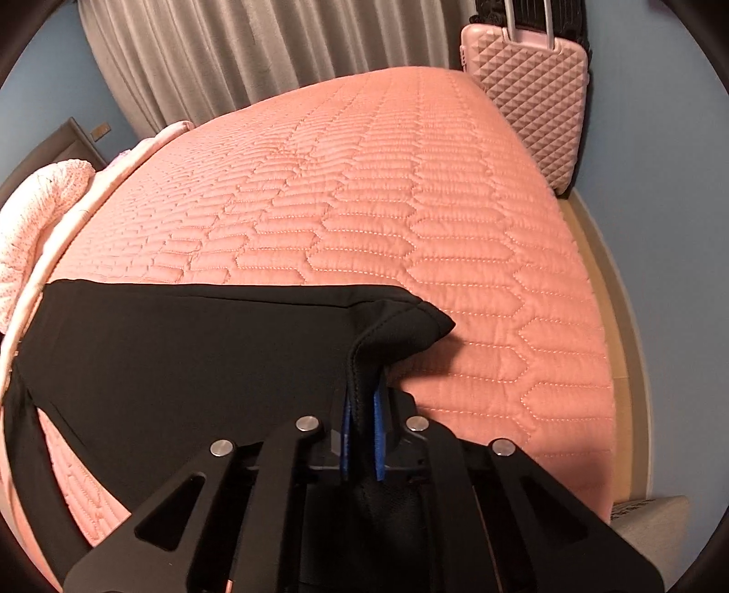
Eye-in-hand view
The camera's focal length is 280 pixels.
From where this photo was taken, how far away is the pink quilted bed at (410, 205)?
The depth of the pink quilted bed at (410, 205) is 18.7 cm.
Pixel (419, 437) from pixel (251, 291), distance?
The distance from pixel (419, 437) to pixel (251, 291) is 12.7 cm.
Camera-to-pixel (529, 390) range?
The camera's distance to pixel (529, 390) comes out to 10.0 cm.
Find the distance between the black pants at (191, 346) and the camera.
The camera sees the black pants at (191, 346) at a depth of 14.5 cm.
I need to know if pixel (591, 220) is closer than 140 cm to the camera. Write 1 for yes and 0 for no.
1
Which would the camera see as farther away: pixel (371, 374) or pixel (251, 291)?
In this photo, of pixel (371, 374) and pixel (251, 291), the more distant one is pixel (251, 291).
